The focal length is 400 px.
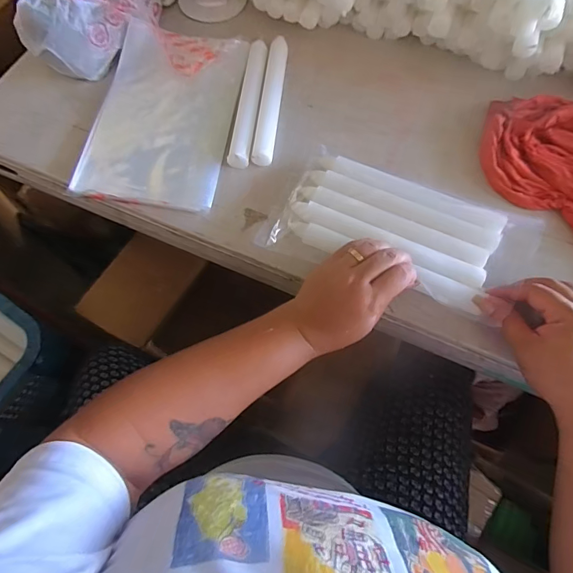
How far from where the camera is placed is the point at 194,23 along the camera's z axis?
580 mm

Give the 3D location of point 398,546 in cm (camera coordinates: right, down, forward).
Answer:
(6.6, 15.2, 23.6)

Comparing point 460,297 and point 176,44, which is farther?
point 176,44

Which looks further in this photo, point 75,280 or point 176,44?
point 75,280

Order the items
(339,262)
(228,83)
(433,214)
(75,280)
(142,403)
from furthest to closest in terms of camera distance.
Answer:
(75,280)
(228,83)
(433,214)
(339,262)
(142,403)

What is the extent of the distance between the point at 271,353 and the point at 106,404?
13.7 centimetres

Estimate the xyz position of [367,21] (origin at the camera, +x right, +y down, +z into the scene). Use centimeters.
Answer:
(10.6, -34.7, 52.8)

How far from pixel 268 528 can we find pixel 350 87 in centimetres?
49.4

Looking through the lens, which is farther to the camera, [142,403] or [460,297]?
[460,297]

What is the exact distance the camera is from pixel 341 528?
9.45 inches

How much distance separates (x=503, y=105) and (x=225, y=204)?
351 mm

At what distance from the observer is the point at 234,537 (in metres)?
0.222

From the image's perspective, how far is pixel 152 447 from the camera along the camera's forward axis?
313mm

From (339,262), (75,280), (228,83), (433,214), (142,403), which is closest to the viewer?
(142,403)

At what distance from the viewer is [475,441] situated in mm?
835

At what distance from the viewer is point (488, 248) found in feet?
1.286

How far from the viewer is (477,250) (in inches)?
15.33

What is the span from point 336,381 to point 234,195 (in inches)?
16.26

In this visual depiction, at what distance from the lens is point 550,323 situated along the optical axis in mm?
331

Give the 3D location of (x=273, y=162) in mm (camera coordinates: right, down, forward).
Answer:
(-15, -140, 457)

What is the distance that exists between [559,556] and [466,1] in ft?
1.757

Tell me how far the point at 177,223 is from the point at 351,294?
0.701 feet

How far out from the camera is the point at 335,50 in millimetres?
536
